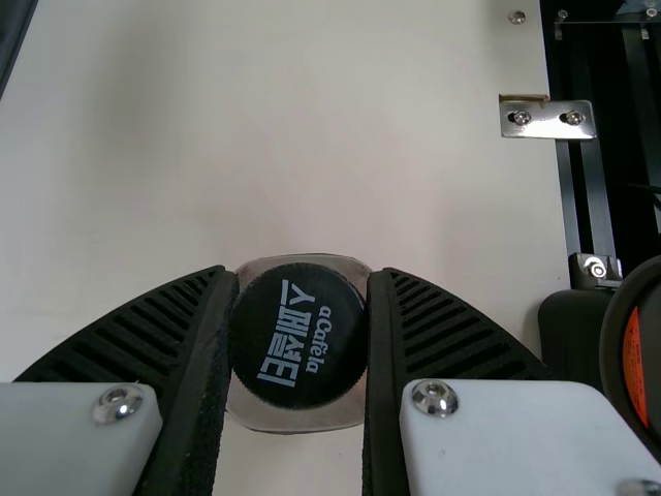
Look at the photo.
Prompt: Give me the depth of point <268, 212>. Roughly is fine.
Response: 29 cm

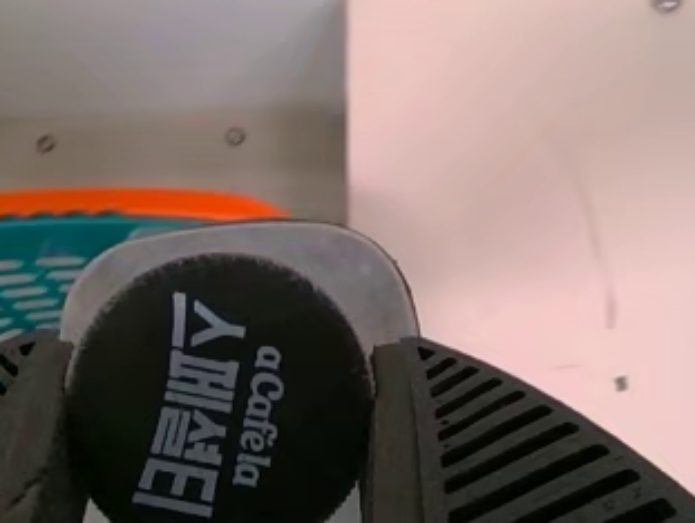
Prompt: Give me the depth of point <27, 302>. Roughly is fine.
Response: 46 cm

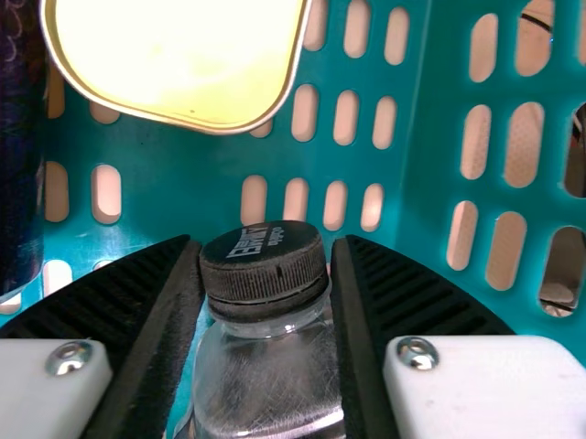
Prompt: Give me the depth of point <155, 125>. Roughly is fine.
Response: 13 cm

